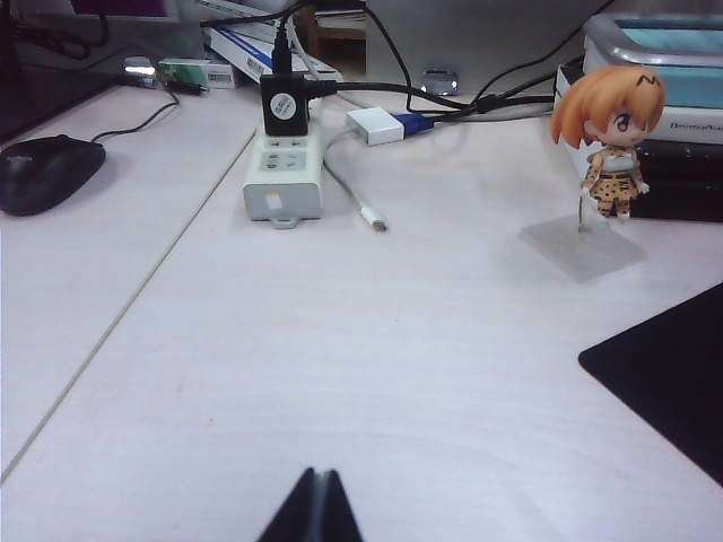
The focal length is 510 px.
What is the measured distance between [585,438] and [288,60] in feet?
1.129

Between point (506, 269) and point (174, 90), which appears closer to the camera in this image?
point (506, 269)

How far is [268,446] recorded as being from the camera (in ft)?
0.787

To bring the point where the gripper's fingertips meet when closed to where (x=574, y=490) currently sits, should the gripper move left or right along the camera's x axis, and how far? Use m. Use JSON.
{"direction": "right", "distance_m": 0.097}

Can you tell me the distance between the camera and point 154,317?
30.9 cm

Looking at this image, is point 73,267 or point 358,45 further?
point 358,45

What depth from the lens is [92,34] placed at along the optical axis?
24.75 inches

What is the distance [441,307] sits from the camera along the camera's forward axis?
31.6 centimetres

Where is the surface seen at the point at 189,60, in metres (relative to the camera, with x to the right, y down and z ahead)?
(-0.220, -0.256, 0.622)

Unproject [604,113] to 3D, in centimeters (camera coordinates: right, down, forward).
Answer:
(13.0, -8.9, 28.7)

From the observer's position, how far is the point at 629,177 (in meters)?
0.306

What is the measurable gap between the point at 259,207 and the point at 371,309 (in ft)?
0.419

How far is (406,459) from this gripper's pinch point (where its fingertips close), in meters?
0.149

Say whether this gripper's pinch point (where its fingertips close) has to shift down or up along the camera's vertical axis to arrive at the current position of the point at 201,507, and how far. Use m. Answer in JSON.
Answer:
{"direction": "down", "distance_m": 0.061}

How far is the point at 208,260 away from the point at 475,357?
7.58 inches

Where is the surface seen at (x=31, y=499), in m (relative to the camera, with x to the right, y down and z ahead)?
(-0.145, 0.097, 0.219)

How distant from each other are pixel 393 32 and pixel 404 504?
0.537 meters

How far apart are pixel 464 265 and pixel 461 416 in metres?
0.124

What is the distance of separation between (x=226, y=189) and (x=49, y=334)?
0.186 metres

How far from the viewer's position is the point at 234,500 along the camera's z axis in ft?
0.718

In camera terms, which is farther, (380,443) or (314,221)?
(314,221)

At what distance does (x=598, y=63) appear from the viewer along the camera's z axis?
44.3 centimetres

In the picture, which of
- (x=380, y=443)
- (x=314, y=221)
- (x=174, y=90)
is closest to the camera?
(x=380, y=443)

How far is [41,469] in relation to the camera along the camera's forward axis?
230 millimetres

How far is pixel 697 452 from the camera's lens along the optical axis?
235 mm

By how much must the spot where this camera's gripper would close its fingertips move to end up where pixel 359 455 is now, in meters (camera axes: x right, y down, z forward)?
(0.004, 0.046, 0.141)

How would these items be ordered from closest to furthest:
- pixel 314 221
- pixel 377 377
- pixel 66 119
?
pixel 377 377 → pixel 314 221 → pixel 66 119
